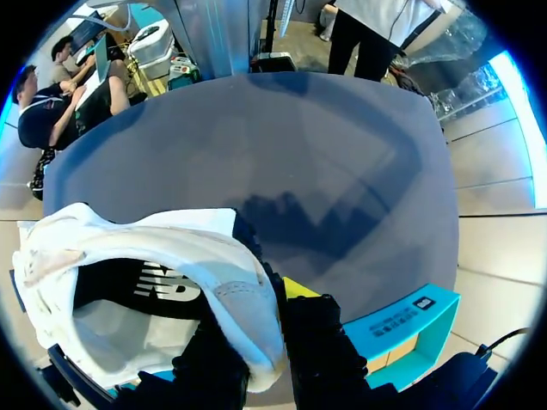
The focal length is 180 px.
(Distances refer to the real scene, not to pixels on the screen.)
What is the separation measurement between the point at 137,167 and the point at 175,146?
110 mm

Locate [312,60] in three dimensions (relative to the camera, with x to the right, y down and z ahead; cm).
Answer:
(35.3, -129.0, 121.6)

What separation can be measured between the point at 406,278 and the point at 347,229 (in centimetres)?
25.3

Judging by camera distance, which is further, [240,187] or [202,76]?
[202,76]

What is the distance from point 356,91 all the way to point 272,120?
0.266 m

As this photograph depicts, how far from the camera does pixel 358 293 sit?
35.4cm

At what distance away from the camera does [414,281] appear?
0.370 metres

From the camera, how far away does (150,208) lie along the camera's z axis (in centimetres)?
32.8

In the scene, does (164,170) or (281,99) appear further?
(281,99)

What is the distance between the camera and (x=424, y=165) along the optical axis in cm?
39.7

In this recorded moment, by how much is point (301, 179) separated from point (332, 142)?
0.377 feet

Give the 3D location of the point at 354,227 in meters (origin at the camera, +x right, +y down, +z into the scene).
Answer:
(0.175, 0.047, 0.362)

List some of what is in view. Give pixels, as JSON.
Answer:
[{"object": "heel collar", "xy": [248, 317]}, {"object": "dark insole", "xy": [153, 286]}]

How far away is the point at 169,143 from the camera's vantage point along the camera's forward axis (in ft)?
1.114

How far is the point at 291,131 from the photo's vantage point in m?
0.363

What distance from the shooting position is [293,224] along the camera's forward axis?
1.152 feet

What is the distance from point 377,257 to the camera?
363 millimetres
